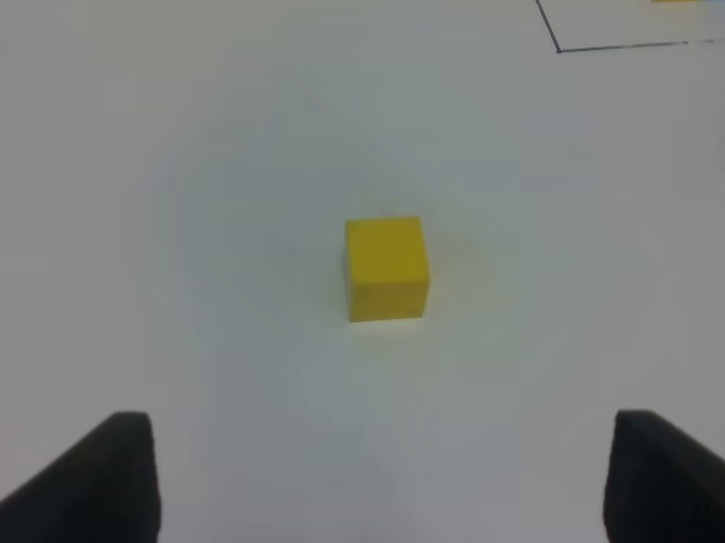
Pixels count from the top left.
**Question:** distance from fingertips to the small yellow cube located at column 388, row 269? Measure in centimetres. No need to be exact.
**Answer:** 24 centimetres

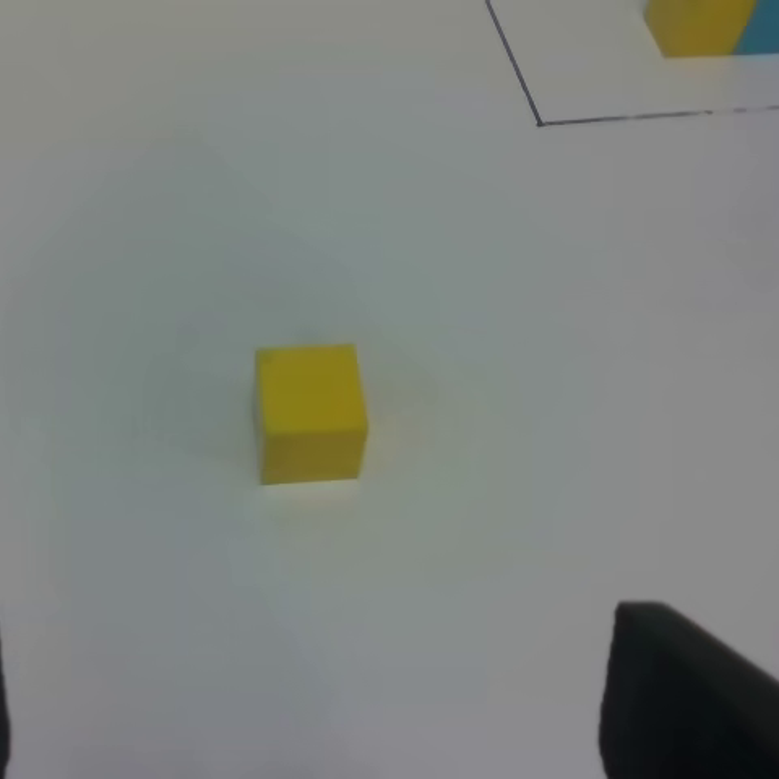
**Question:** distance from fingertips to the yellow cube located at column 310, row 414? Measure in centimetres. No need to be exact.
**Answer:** 24 centimetres

